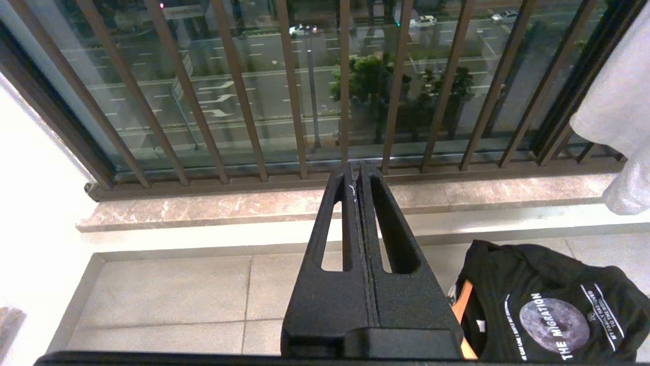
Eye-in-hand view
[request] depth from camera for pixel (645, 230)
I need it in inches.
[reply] About 47.1 in.
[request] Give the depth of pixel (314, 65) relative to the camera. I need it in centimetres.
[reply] 77.2 cm, roughly.
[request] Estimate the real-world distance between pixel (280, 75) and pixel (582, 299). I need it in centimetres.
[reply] Roughly 86.2 cm.
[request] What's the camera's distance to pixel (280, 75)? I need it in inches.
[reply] 30.9 in or so.
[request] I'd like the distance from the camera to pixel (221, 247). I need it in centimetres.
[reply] 117.5 cm.
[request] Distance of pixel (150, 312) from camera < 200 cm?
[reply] Yes
